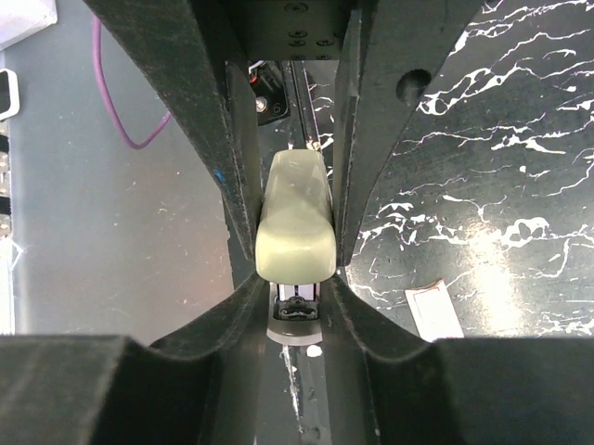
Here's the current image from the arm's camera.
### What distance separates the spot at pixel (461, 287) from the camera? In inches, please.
14.4 in.

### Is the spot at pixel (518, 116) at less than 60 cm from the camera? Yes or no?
yes

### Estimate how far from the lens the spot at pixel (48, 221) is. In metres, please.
Around 0.557 m.

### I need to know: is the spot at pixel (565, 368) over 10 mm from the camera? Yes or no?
yes

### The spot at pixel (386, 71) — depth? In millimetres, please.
Approximately 82 mm.

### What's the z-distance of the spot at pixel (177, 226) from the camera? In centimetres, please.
47.9 cm, roughly.

